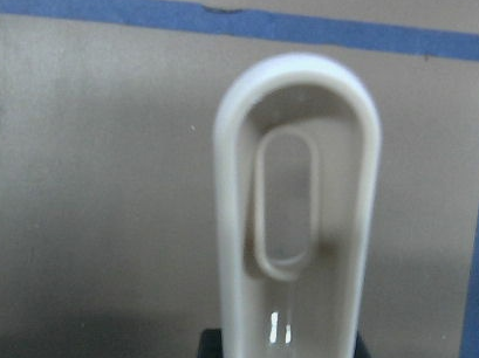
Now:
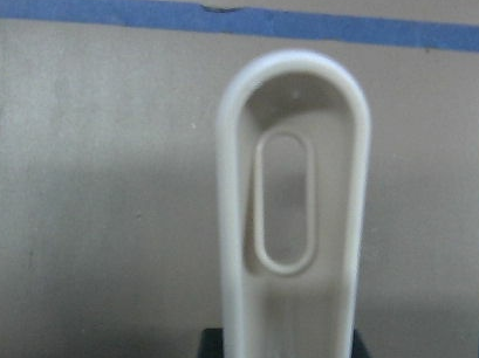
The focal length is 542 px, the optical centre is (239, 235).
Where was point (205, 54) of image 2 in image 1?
[206, 56]
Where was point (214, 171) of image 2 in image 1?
[212, 173]
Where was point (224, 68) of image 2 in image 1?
[224, 70]
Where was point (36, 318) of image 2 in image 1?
[38, 311]
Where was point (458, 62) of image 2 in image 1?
[456, 71]
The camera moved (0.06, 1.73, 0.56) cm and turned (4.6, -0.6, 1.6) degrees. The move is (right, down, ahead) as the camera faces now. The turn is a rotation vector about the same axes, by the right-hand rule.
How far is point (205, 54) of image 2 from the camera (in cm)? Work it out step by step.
In image 1: (206, 56)
Lens distortion: small
With the camera's turn undone = (206, 56) rotated by (-4.6, 0.6, -1.6) degrees = (208, 104)
Disparity in y = 104 - 54 = 50 px
Pixels from centre = 104 - 235 = -131 px
Depth = (focal length · move down - pixels from centre · move ahead) / disparity = (542 · 1.73 - (-131) · 0.56) / 50 = (937.66 - (-73.36)) / 50 = 1011.02 / 50 = 20.2 cm
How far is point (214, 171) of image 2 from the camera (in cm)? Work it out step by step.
In image 1: (212, 173)
Lens distortion: small
With the camera's turn undone = (212, 173) rotated by (-4.6, 0.6, -1.6) degrees = (217, 217)
Disparity in y = 217 - 171 = 46 px
Pixels from centre = 217 - 235 = -18 px
Depth = (focal length · move down - pixels from centre · move ahead) / disparity = (542 · 1.73 - (-18) · 0.56) / 46 = (937.66 - (-10.08)) / 46 = 947.74 / 46 = 20.6 cm
